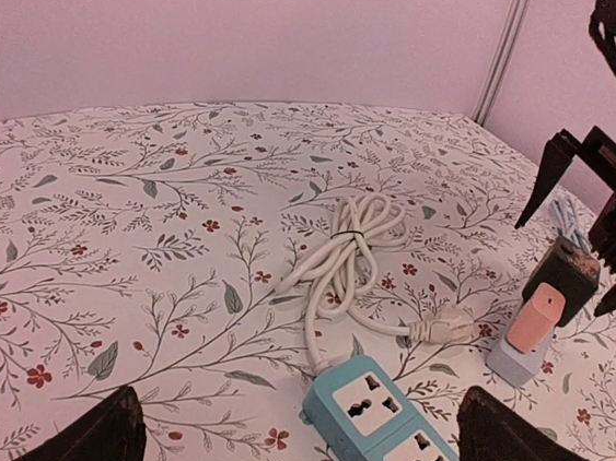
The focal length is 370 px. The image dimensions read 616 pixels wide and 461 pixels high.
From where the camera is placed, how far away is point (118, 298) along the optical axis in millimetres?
261

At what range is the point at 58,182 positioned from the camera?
350mm

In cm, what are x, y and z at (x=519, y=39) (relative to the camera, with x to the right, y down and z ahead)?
(52.7, -46.9, 73.9)

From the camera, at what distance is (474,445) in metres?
0.08

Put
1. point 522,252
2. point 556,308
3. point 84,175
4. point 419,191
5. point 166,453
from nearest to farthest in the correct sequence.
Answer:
point 166,453 → point 556,308 → point 84,175 → point 522,252 → point 419,191

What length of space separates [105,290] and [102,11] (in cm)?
41.9

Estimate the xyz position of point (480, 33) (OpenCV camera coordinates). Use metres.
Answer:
(0.406, -0.457, 0.721)

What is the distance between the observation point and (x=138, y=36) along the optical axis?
46.8 cm

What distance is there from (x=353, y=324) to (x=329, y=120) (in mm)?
423

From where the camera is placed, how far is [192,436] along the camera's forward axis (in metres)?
0.20

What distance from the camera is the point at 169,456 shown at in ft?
0.60

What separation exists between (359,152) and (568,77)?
567mm

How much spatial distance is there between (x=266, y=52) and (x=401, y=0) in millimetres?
284

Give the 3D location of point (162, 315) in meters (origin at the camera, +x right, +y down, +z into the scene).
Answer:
(-0.108, 0.064, 0.260)

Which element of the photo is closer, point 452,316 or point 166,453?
point 166,453

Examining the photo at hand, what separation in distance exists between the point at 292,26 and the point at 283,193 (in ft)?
1.10

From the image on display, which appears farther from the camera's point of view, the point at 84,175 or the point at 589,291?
the point at 84,175

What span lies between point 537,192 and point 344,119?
0.46 metres

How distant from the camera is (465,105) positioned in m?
0.86

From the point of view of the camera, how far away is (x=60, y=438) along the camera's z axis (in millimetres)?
61

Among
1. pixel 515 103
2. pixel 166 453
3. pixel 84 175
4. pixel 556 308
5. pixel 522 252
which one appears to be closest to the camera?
pixel 166 453

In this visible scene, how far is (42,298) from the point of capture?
0.24 metres
